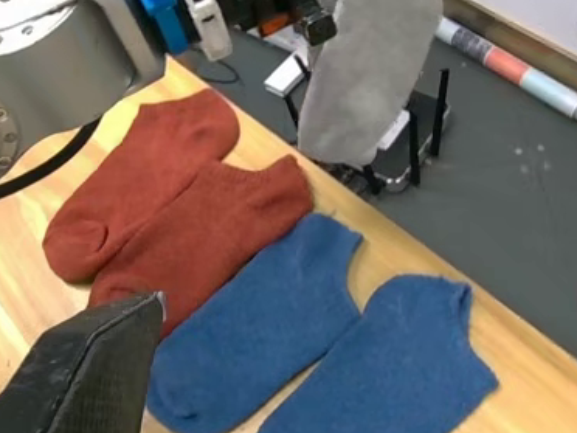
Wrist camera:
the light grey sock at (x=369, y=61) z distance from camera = 36.7 centimeters
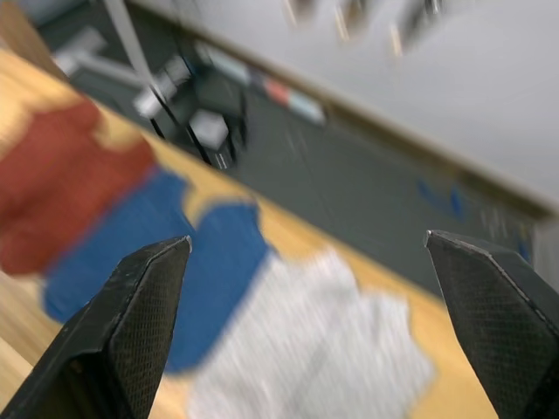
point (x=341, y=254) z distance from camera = 34.2 centimeters
